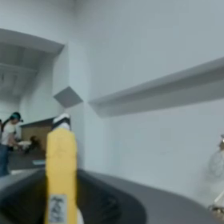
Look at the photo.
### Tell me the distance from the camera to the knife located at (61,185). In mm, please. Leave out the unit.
95

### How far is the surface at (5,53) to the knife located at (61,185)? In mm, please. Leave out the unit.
3784

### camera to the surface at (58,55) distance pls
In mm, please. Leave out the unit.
1185

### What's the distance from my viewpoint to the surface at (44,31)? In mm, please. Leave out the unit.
902

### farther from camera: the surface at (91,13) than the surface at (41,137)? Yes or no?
no

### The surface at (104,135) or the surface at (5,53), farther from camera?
surface at (5,53)

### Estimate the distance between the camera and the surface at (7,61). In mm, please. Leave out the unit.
2515

